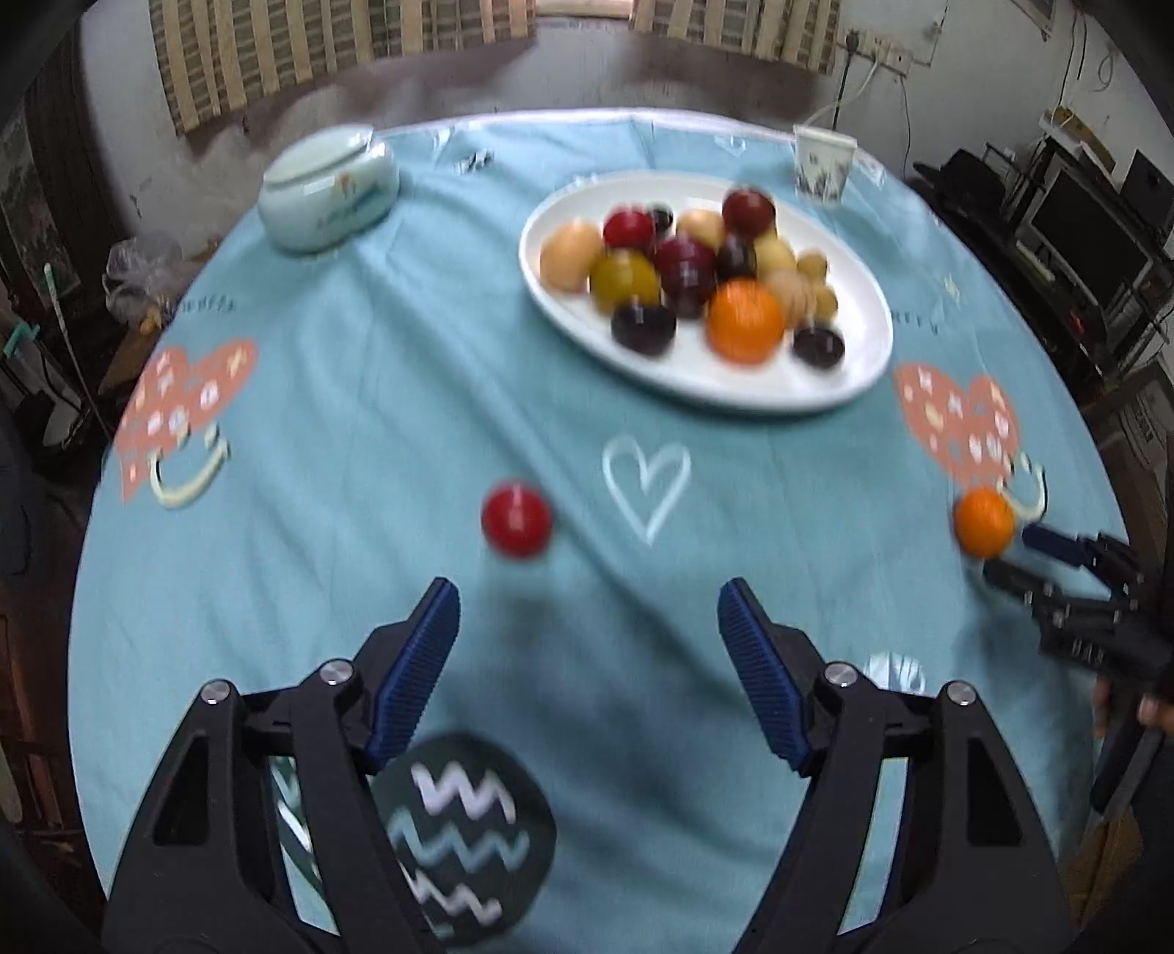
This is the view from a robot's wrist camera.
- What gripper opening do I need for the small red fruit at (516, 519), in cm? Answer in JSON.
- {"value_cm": 3.0}
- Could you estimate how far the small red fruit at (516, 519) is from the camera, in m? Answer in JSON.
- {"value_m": 0.178}
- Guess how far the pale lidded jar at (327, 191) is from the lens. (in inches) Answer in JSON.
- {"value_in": 10.5}
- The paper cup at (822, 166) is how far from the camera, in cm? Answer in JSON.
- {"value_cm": 33.9}
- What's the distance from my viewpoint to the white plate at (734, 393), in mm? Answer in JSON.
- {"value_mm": 200}
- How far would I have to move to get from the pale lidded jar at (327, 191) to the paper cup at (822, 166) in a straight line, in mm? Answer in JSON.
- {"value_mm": 461}
